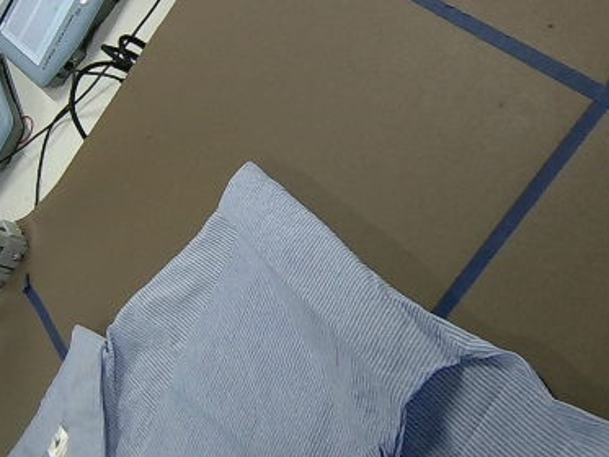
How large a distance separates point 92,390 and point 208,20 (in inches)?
12.71

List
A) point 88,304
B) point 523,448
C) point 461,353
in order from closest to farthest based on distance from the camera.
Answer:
point 523,448
point 461,353
point 88,304

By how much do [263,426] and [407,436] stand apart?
0.103 m

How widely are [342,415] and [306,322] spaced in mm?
67

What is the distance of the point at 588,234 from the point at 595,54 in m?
0.105

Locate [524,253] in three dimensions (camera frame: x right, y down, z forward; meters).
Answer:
(0.122, 0.014, 0.421)

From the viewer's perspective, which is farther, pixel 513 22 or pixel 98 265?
pixel 98 265

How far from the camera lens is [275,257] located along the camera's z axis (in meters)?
0.523

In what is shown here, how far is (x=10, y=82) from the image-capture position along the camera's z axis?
3.417 feet

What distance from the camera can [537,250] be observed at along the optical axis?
41.7 cm

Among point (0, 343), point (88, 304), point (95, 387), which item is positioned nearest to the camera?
point (95, 387)

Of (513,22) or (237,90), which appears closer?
(513,22)

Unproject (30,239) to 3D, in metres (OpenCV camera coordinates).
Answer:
(-0.260, 0.010, 0.714)

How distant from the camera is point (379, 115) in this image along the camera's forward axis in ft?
1.662

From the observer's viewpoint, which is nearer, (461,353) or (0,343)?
(461,353)

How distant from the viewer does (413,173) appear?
1.568 ft

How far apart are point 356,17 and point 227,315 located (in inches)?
9.23

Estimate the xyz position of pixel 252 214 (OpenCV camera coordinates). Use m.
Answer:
(-0.038, -0.010, 0.546)

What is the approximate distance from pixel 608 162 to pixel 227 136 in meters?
0.293

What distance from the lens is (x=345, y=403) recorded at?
451 mm

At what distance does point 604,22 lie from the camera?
0.428 metres

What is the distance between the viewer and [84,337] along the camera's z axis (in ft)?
2.013

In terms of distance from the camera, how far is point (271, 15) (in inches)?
23.61
